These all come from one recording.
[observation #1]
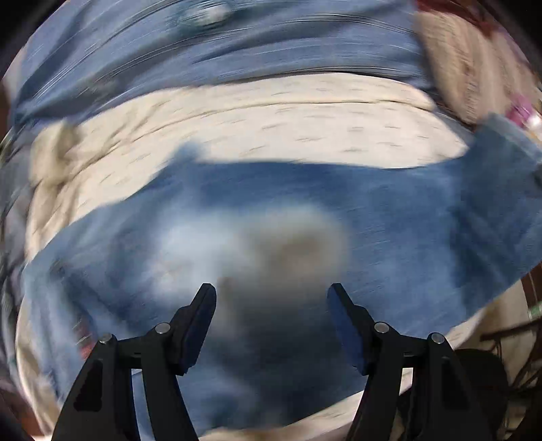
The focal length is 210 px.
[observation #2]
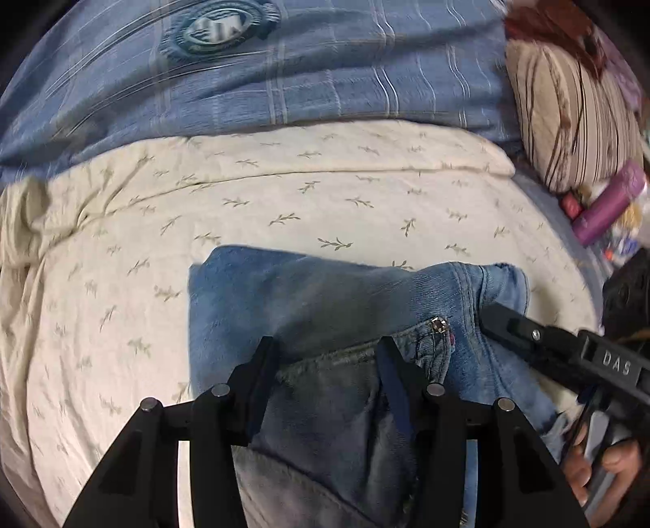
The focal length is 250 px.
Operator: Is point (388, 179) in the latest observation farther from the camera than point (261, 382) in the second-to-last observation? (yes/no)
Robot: Yes
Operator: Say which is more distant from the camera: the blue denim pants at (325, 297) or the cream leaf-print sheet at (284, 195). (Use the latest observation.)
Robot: The cream leaf-print sheet
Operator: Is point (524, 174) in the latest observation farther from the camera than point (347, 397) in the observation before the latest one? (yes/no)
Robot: Yes
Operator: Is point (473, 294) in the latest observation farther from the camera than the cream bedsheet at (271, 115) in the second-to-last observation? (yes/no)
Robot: No
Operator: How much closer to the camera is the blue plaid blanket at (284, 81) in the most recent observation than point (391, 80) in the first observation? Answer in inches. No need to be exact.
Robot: 2 inches
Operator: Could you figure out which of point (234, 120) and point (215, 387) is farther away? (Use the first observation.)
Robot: Point (234, 120)
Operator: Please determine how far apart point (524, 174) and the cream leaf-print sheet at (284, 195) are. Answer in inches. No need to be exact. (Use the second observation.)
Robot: 20 inches
